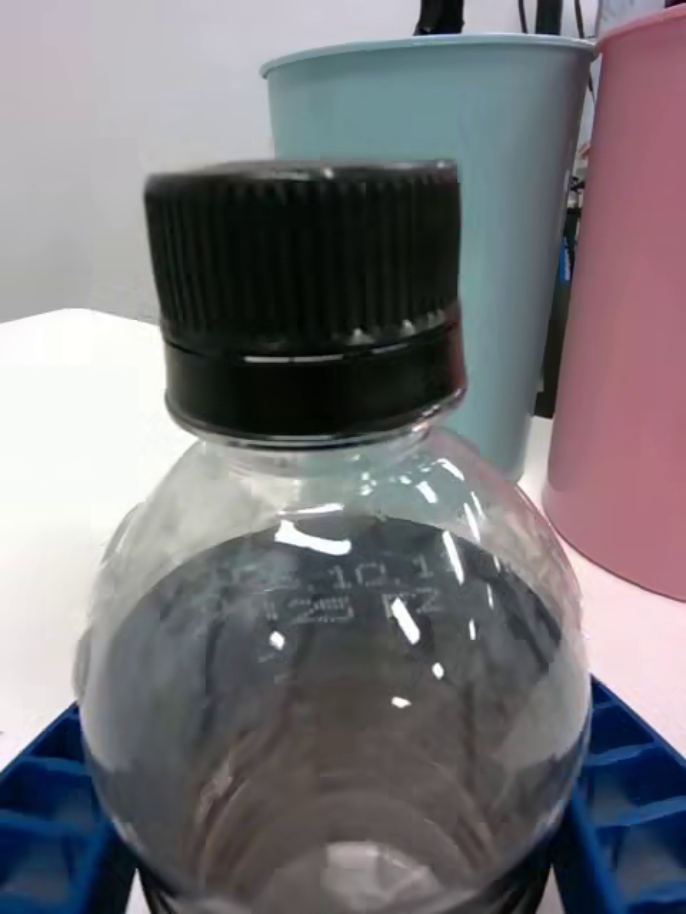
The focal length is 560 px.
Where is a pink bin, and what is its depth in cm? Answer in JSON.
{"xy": [618, 459], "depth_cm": 25.0}
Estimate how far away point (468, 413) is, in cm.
29.3
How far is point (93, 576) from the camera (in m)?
0.281
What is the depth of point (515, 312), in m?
0.272
